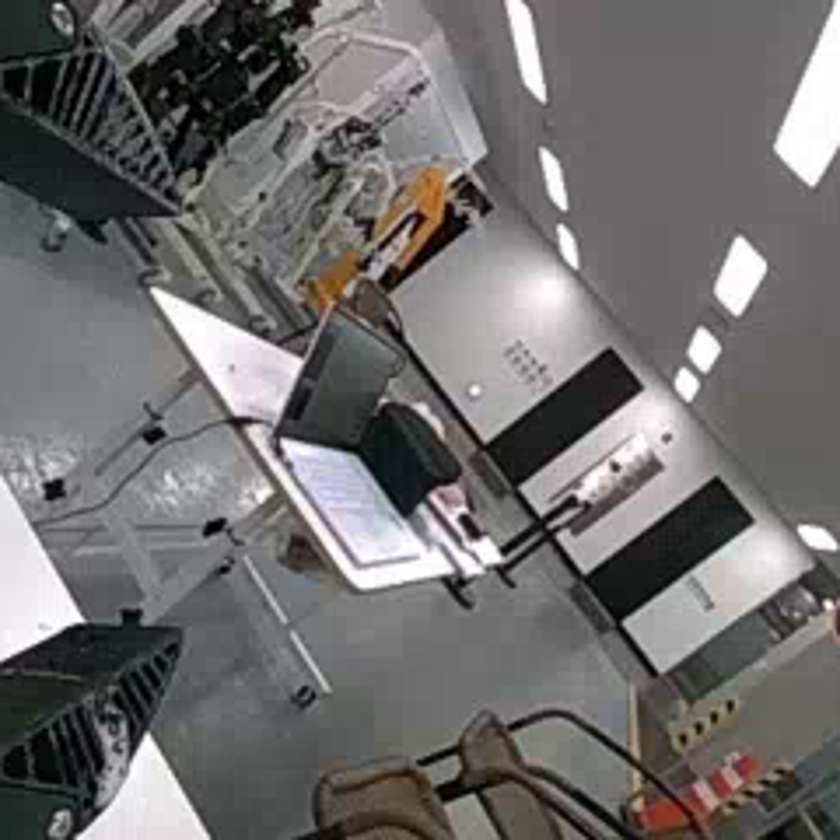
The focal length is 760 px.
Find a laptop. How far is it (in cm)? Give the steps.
Location: (355, 358)
Opposite edges: (332, 309), (355, 556)
Size in pixels = sqrt((355 - 332)^2 + (556 - 309)^2) = 248 px
Real size ≈ 38.9 cm
Depth = focal length * real size / size in pixels = 760 * 38.9 / 248 = 119.2 cm
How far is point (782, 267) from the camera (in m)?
4.565
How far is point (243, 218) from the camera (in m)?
5.274
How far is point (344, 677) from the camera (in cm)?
257.6
